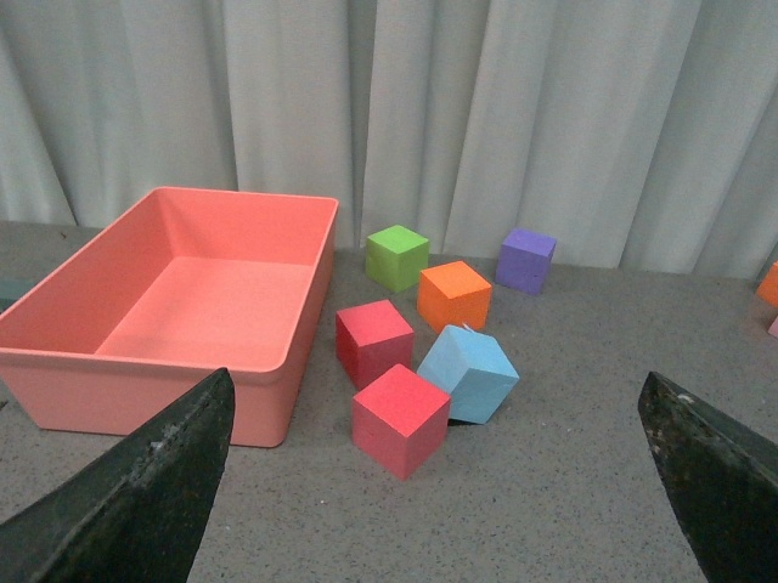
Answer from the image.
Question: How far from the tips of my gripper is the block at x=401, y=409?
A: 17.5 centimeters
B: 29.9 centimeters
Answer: B

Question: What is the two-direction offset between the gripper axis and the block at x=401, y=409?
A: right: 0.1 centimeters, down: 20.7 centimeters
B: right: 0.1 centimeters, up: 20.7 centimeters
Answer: A

